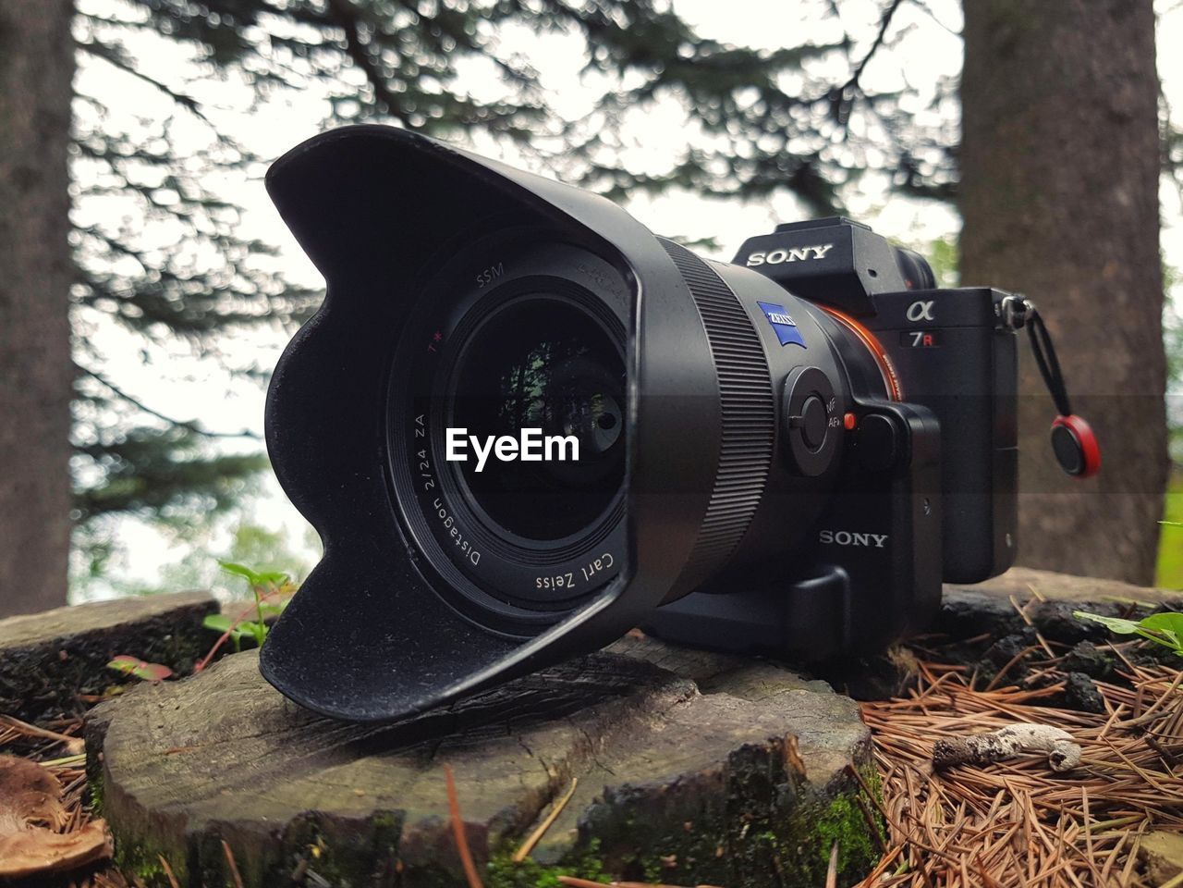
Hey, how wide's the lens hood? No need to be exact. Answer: Approx. 11 cm
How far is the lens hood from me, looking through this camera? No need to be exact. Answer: Approx. 28 cm
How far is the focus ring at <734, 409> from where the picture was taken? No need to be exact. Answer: Approx. 25 cm
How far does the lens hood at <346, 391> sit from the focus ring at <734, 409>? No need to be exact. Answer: Approx. 8 cm
